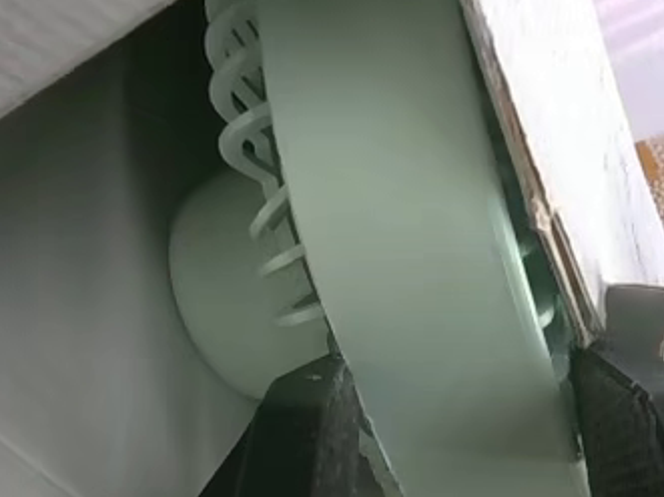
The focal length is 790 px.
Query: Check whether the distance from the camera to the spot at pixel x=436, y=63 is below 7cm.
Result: No
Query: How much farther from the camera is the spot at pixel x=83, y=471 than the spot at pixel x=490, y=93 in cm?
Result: Approx. 4.2cm
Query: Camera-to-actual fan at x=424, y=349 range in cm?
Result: Approx. 9.2cm
